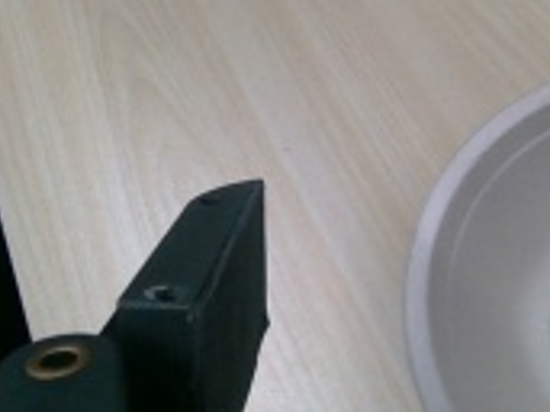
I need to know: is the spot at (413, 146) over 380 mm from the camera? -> Nope
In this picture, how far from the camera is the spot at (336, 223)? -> 237 mm
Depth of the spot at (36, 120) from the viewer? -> 297 mm
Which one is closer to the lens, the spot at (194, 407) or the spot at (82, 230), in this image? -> The spot at (194, 407)
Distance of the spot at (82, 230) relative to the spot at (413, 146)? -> 125 mm
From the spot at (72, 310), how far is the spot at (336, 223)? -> 97 mm
